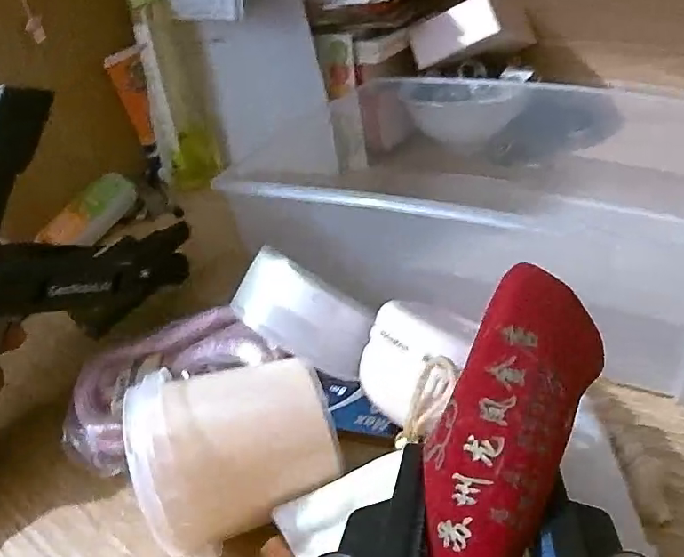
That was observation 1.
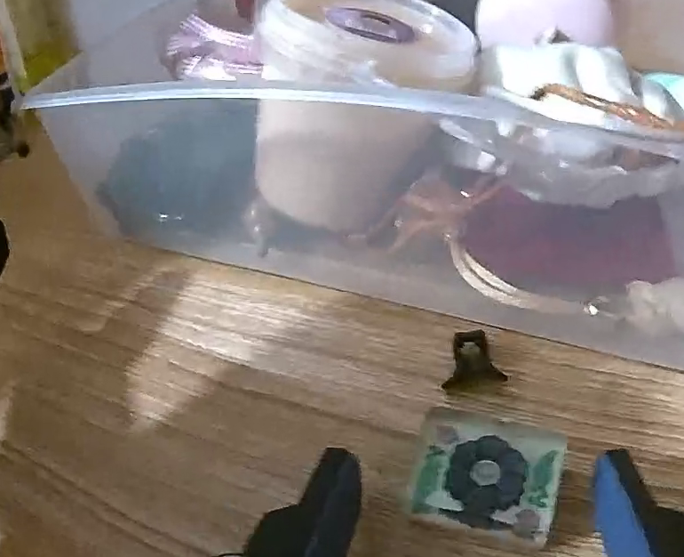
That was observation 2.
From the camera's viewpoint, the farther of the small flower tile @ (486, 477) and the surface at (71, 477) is the surface at (71, 477).
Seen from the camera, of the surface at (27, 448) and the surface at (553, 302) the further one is the surface at (27, 448).
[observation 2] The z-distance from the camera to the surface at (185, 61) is 199 millimeters.
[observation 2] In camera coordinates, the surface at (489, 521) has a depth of 108 millimeters.
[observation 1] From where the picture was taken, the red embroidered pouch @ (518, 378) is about 93 millimeters away.
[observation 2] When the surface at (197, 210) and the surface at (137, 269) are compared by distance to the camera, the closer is the surface at (197, 210).
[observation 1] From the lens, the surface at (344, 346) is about 221 millimeters away.
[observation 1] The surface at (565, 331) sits 100 millimeters from the camera.
